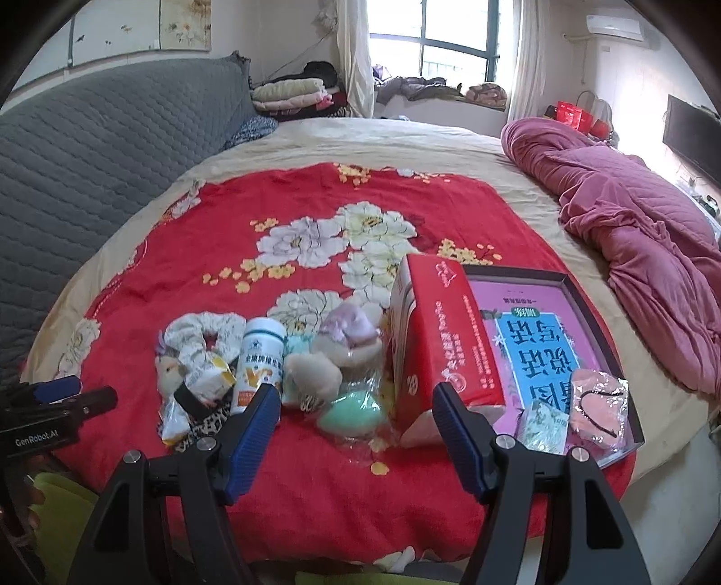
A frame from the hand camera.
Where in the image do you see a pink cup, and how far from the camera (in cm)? Pink cup not visible
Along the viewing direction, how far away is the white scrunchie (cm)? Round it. 29 centimetres
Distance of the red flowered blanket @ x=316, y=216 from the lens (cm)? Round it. 51 centimetres
